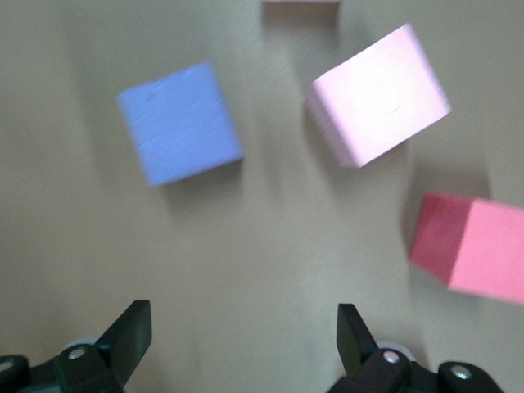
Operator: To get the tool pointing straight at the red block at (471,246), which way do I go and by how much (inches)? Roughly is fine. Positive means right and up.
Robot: [6, 1]
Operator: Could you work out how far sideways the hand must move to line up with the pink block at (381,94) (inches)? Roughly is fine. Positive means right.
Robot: 3
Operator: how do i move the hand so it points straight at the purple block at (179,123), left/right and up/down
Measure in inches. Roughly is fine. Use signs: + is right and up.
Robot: [-2, 4]
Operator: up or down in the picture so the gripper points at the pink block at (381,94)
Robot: up
